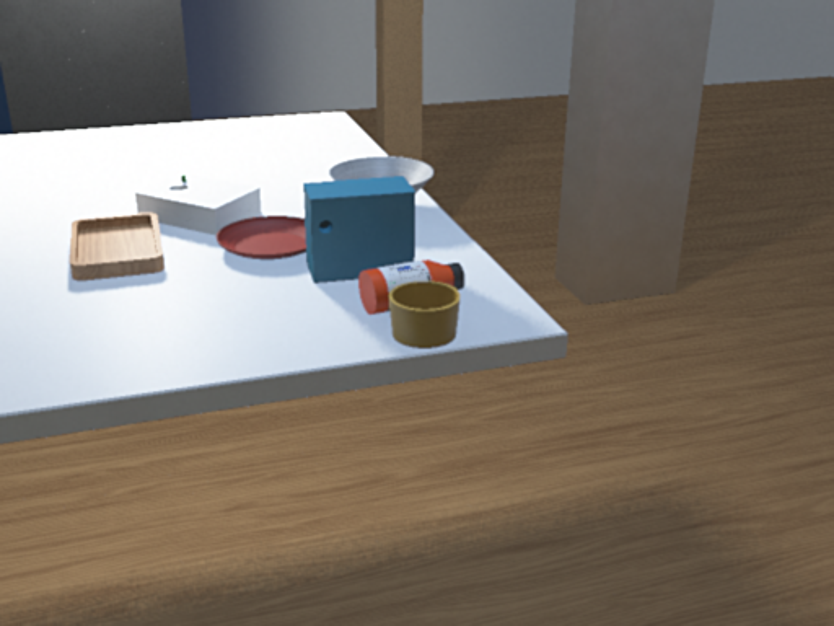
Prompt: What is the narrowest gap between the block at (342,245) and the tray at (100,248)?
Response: 16.2 cm

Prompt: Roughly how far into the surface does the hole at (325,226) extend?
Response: 1.5 cm

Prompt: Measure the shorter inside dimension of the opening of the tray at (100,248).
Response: 8.9 cm

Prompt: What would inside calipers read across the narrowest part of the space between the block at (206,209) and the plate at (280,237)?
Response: 1.6 cm

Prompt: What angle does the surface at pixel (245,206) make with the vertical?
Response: 1 degree

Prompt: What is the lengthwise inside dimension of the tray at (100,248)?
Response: 14.2 cm

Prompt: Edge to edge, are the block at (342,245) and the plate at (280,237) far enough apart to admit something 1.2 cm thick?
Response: no

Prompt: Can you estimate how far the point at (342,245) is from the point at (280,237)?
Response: 16.1 cm

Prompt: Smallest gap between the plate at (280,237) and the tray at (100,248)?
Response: 6.3 cm

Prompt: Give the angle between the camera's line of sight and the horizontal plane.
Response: 26 degrees

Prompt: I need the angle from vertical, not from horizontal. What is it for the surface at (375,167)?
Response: 39 degrees

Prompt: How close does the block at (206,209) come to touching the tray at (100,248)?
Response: 1.5 cm

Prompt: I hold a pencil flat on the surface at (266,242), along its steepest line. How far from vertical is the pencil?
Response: 90 degrees

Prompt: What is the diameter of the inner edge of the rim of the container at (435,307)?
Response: 6.4 cm

